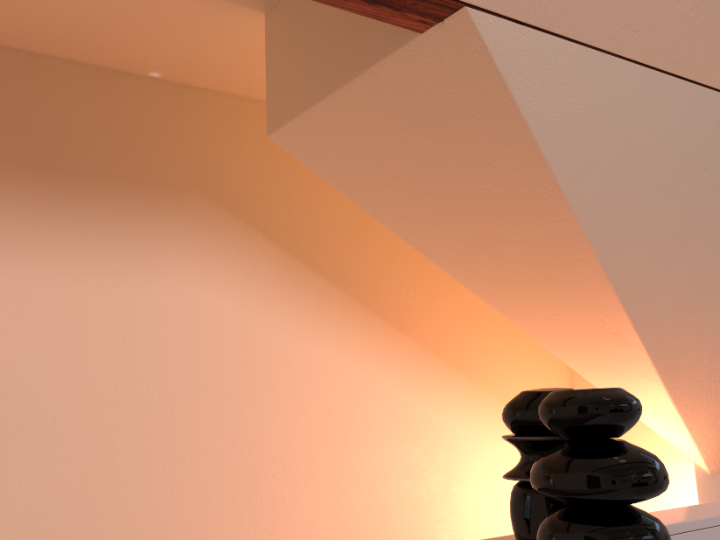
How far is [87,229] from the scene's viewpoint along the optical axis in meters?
2.30

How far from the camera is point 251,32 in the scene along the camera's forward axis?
226 centimetres

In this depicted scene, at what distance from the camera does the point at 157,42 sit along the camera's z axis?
7.56 feet

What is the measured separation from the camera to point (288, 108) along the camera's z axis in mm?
1973

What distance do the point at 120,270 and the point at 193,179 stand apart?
0.40m

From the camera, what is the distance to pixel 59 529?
212 centimetres

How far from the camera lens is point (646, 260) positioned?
202 cm

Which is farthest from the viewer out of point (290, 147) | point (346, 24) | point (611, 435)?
point (290, 147)

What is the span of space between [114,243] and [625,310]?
1.49 meters

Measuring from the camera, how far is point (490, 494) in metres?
2.96

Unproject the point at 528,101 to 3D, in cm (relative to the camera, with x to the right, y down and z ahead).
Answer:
(35, -34, 159)

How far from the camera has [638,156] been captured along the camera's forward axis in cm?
182

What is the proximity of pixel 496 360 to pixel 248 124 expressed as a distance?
133cm

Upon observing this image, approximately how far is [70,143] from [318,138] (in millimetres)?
842

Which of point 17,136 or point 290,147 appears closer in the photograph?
point 290,147

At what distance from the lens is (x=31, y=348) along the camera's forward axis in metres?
2.15

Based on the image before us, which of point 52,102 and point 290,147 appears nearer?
point 290,147

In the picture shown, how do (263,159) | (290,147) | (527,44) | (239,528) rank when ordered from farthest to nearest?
(263,159) → (239,528) → (290,147) → (527,44)

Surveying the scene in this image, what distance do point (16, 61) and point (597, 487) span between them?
2112 mm

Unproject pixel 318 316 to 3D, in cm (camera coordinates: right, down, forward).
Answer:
(-14, 16, 268)

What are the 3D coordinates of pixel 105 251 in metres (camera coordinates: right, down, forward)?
(-0.76, -0.05, 2.31)

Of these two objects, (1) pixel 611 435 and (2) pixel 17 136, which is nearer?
(1) pixel 611 435

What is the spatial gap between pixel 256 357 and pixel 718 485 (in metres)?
1.78
